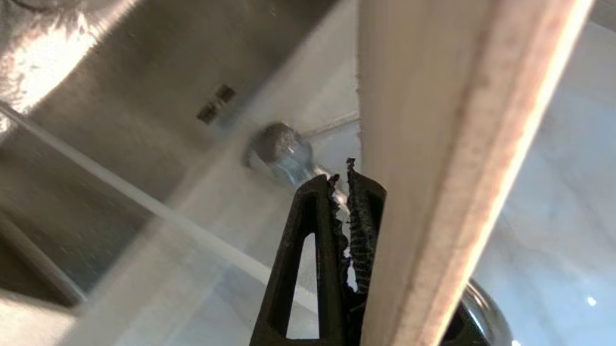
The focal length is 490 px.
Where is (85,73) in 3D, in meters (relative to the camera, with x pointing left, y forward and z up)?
(0.250, 0.547, 0.111)

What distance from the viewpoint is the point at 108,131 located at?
1.714ft

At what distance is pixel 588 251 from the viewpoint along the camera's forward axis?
56.4cm

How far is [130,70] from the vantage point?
546 millimetres

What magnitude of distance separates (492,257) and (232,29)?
40.0 centimetres

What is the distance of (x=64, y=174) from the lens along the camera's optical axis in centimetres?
50.7

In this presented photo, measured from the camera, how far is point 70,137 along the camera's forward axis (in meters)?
0.522

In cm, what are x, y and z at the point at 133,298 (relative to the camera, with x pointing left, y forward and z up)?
(19.3, 52.1, -13.8)

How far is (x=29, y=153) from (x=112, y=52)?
0.145 m

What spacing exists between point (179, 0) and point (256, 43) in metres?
0.110

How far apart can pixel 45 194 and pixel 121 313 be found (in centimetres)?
15.0

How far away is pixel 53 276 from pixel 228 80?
274 mm

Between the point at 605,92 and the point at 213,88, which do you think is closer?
the point at 213,88

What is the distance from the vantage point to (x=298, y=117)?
62.3 centimetres

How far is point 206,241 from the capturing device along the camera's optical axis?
574 millimetres

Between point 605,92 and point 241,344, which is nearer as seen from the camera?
point 241,344

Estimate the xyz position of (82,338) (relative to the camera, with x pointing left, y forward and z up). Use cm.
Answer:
(22.8, 47.3, -16.7)

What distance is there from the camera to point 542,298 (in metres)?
0.546

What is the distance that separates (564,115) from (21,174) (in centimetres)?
64.5

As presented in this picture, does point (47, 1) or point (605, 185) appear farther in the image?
point (605, 185)

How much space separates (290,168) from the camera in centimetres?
59.5
